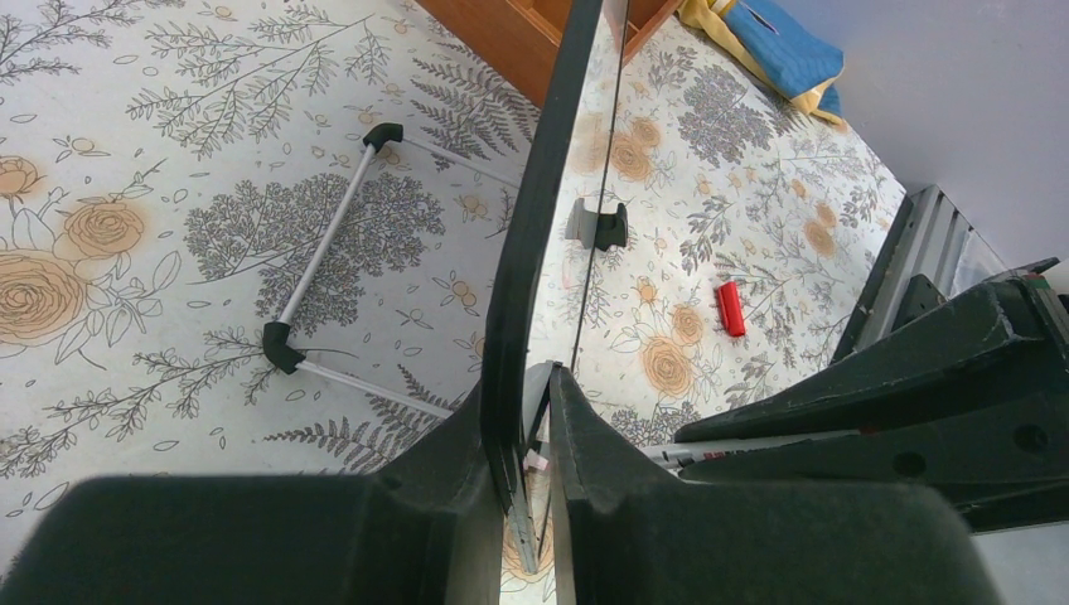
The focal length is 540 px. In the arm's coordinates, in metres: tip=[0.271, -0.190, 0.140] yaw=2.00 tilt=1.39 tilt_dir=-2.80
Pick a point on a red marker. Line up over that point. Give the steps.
Red marker: pixel (729, 301)
Going straight down, the gripper lands at: (410, 469)
Offset right in the image ≈ 0.219 m
Offset up in the image ≈ 0.139 m
Image right, in the arm's axes = (cos(yaw), sin(yaw)) = (cos(2.00), sin(2.00)) = (-0.416, 0.909)
Image up, in the arm's axes = (-sin(yaw), cos(yaw)) = (-0.909, -0.416)
Move = offset right × image right + offset up × image up = 0.219 × (-0.416, 0.909) + 0.139 × (-0.909, -0.416) = (-0.217, 0.141) m
New position = tip + move = (0.271, -0.190) + (-0.217, 0.141) = (0.054, -0.049) m
Distance to move = √((-0.217)² + 0.141²) = 0.259 m
Lined up before moving (within 0.02 m)? 0.259 ≥ 0.02, so no
